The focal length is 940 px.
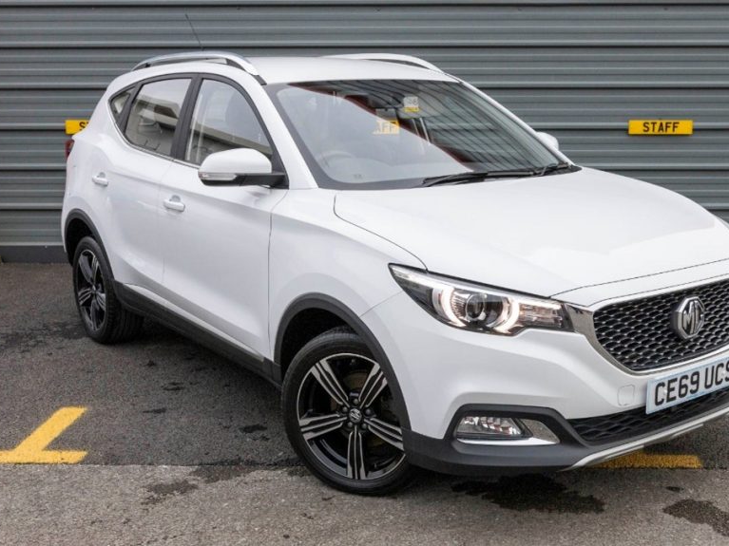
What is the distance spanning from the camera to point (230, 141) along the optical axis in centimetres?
444

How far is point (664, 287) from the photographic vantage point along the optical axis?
3224 millimetres

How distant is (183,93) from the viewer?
16.2ft

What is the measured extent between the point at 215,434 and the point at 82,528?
39.9 inches

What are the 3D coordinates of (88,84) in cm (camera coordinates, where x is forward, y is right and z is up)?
(868, -249, 170)

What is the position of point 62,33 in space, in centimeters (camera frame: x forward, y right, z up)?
(862, -271, 215)

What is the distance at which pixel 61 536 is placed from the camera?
3439 millimetres

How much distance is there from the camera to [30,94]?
28.7 ft

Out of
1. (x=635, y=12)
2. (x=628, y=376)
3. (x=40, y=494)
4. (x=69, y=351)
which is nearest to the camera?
(x=628, y=376)

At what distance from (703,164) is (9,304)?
5.99 meters

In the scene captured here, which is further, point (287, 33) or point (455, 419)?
point (287, 33)

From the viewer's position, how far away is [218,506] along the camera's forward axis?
12.0 ft

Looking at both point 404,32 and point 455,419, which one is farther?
point 404,32

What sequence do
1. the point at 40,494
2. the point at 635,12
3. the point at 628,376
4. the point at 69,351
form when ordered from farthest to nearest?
the point at 635,12 > the point at 69,351 > the point at 40,494 > the point at 628,376

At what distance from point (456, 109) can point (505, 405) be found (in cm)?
205

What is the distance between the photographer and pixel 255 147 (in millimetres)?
4244

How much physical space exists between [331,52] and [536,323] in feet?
19.6

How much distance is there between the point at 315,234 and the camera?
12.0 ft

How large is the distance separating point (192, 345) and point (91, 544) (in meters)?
2.70

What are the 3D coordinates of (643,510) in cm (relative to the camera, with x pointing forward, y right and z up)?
(351, 105, -90)

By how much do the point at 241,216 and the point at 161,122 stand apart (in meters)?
1.31

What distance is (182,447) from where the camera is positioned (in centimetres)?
428
